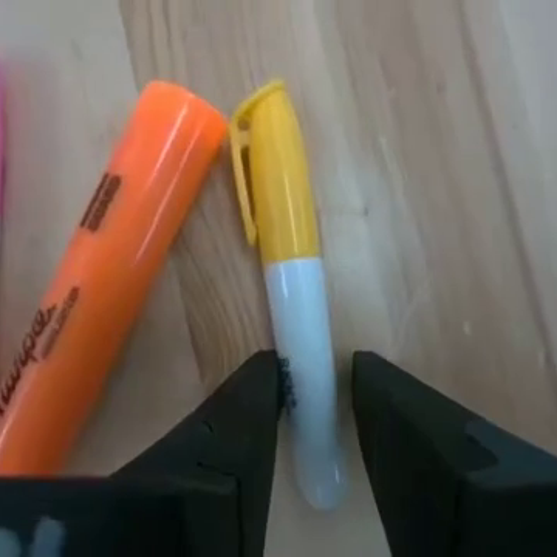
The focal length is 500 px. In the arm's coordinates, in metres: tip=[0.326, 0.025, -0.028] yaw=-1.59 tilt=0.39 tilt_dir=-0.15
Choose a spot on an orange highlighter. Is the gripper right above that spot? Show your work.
Orange highlighter: at (85, 279)
Going straight down, the gripper lands at: (313, 366)
Offset right in the image ≈ -0.041 m
Offset up in the image ≈ 0.017 m
Image right, in the arm's axes = (cos(yaw), sin(yaw)) = (cos(-1.59), sin(-1.59)) = (-0.019, -1.000)
Image up, in the arm's axes = (-sin(yaw), cos(yaw)) = (1.000, -0.019)
Move = offset right · image right + offset up · image up = -0.041 · (-0.019, -1.000) + 0.017 · (1.000, -0.019) = (0.018, 0.041) m
Target = tip + move = (0.326, 0.025) + (0.018, 0.041) = (0.344, 0.066) m
Distance to move = √(0.018² + 0.041²) = 0.045 m
Lined up (within 0.02 m)? 0.045 ≥ 0.02, so no
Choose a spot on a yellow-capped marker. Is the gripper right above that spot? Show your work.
Yellow-capped marker: at (287, 279)
Going straight down, the gripper lands at: (313, 366)
Offset right in the image ≈ -0.008 m
Offset up in the image ≈ 0.018 m
Image right, in the arm's axes = (cos(yaw), sin(yaw)) = (cos(-1.59), sin(-1.59)) = (-0.019, -1.000)
Image up, in the arm's axes = (-sin(yaw), cos(yaw)) = (1.000, -0.019)
Move = offset right · image right + offset up · image up = -0.008 · (-0.019, -1.000) + 0.018 · (1.000, -0.019) = (0.018, 0.008) m
Target = tip + move = (0.326, 0.025) + (0.018, 0.008) = (0.344, 0.033) m
Distance to move = √(0.018² + 0.008²) = 0.01970 m
Lined up (within 0.02 m)? 0.01970 < 0.02, so yes
